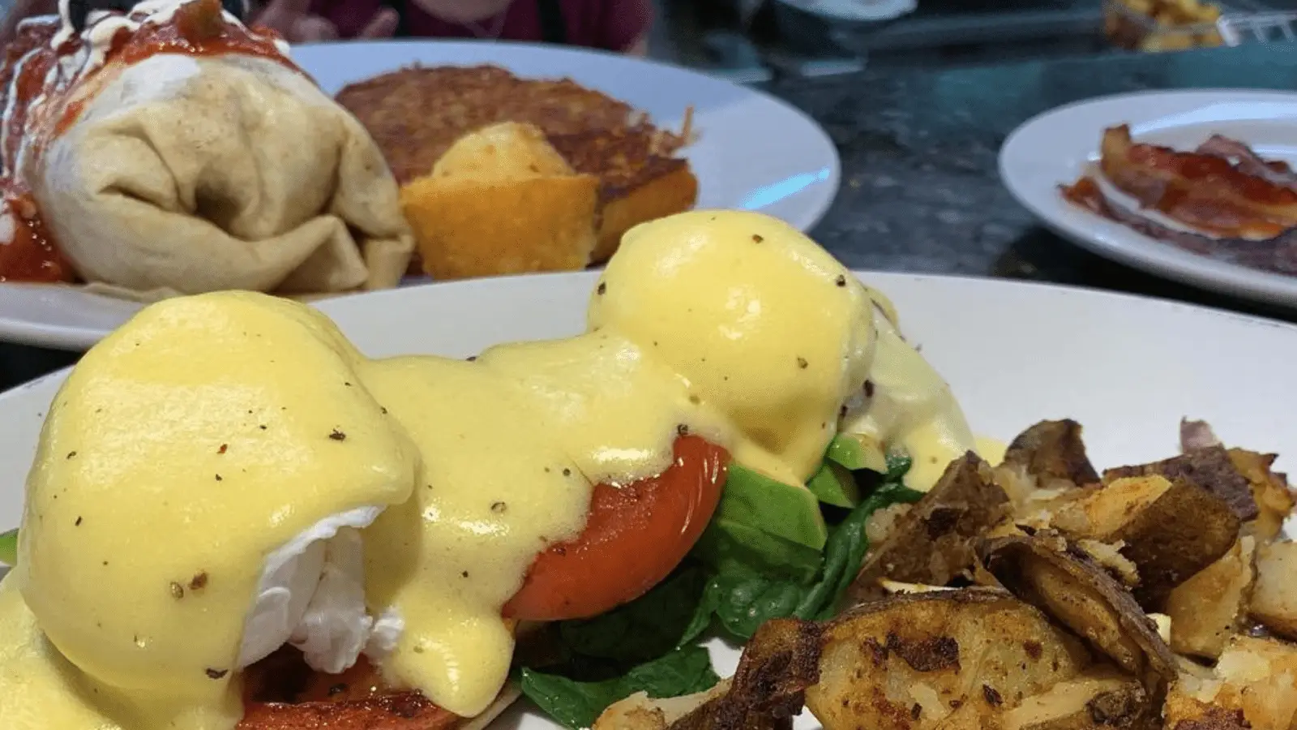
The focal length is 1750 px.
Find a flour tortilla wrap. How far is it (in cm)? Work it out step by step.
Location: (220, 182)
Endpoints: (29, 159), (399, 209)
Apparent span = √((399 − 29)² + (209 − 159)²) = 373 px
True span ≈ 9.4 cm
Distance from the camera = focal length × true span ÷ apparent span = 1750 × 9.4 ÷ 373 = 44.1 cm
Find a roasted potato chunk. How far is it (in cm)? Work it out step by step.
Location: (1083, 603)
Endpoints: (998, 538), (1174, 676)
Apparent span = √((1174 − 998)² + (676 − 538)²) = 224 px
True span ≈ 3.7 cm
Distance from the camera = focal length × true span ÷ apparent span = 1750 × 3.7 ÷ 224 = 28.9 cm
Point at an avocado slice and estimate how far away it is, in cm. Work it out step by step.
Location: (755, 551)
Endpoints: (698, 539), (821, 564)
Apparent span = √((821 − 698)² + (564 − 539)²) = 126 px
True span ≈ 2.4 cm
Distance from the camera = focal length × true span ÷ apparent span = 1750 × 2.4 ÷ 126 = 33.3 cm
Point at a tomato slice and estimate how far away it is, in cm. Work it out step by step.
Location: (626, 539)
Endpoints: (522, 620), (726, 456)
Apparent span = √((726 − 522)² + (620 − 456)²) = 262 px
True span ≈ 4.7 cm
Distance from the camera = focal length × true span ÷ apparent span = 1750 × 4.7 ÷ 262 = 31.4 cm
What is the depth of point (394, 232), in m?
0.473
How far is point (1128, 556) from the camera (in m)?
0.310
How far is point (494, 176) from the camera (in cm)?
47.5
